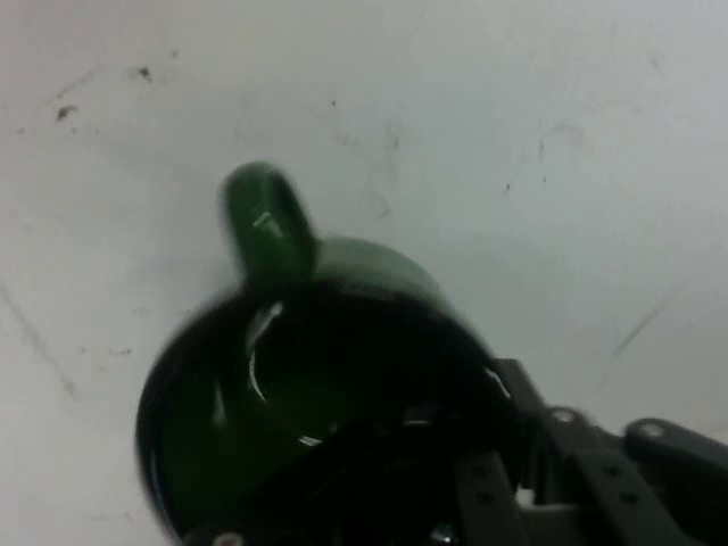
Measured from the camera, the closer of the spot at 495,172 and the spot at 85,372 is the spot at 495,172.
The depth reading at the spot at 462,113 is 0.22 meters.
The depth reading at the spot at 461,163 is 0.23 meters.
